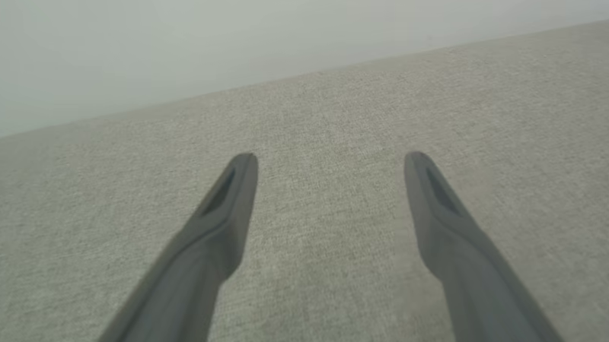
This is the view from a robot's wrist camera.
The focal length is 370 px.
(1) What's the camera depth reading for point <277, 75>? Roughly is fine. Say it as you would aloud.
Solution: fifty centimetres
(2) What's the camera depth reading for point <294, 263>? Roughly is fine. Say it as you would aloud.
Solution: seventeen centimetres
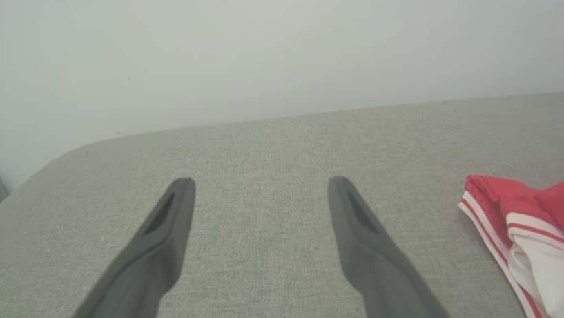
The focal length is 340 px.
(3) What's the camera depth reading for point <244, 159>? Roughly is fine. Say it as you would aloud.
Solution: thirty-nine centimetres
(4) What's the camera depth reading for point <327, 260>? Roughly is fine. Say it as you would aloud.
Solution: twenty-five centimetres
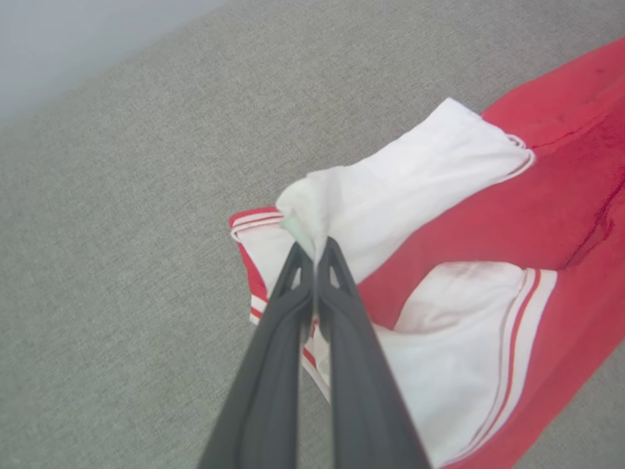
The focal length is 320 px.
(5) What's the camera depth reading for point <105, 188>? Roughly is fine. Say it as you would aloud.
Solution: twenty-five centimetres
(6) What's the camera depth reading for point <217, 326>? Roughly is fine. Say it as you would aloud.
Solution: twenty-one centimetres
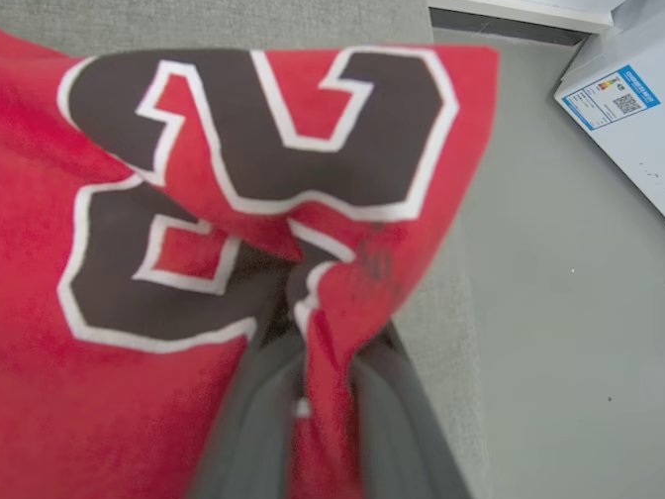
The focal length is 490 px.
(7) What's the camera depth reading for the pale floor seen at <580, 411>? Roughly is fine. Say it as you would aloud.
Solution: sixty-six centimetres
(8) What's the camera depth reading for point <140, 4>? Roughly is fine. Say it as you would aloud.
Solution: eighteen centimetres
